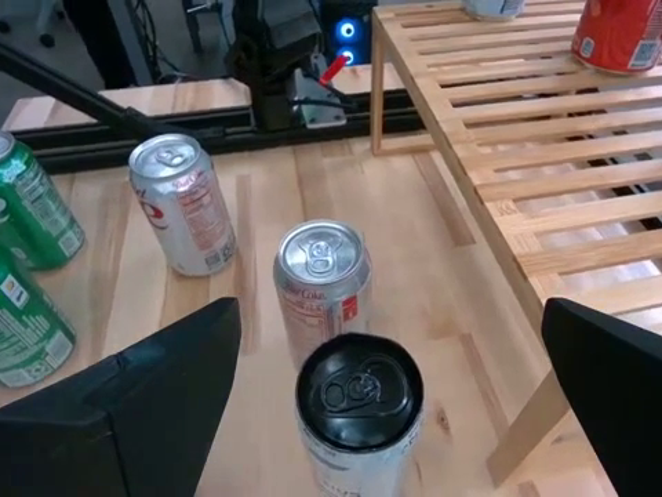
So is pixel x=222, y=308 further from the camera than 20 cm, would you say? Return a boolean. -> false
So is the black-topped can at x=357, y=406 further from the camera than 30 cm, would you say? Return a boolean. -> false
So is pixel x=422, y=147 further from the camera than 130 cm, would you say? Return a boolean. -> false
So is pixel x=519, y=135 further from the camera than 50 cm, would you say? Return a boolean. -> false
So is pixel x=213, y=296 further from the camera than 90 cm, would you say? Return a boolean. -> false
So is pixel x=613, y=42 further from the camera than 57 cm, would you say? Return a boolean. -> false
